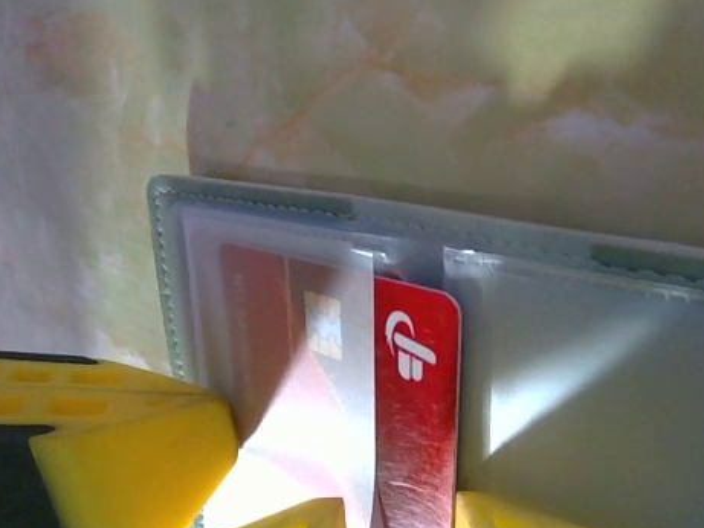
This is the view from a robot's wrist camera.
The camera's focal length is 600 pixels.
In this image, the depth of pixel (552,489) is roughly 0.08 m.
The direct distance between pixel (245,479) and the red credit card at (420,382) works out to 0.07 m.
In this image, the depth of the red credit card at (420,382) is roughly 0.09 m.
